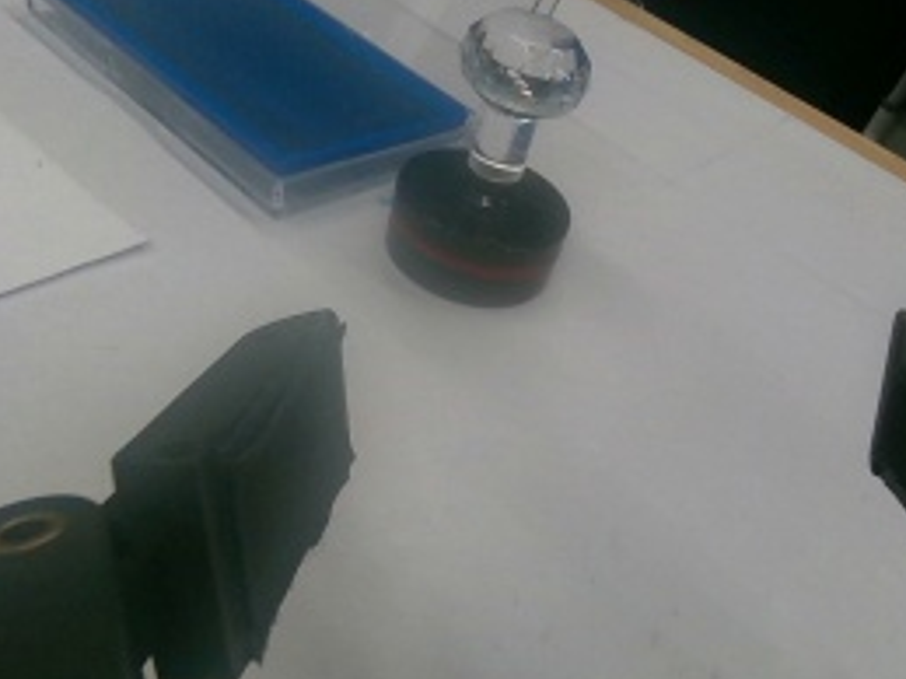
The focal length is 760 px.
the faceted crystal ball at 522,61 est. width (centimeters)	3.2
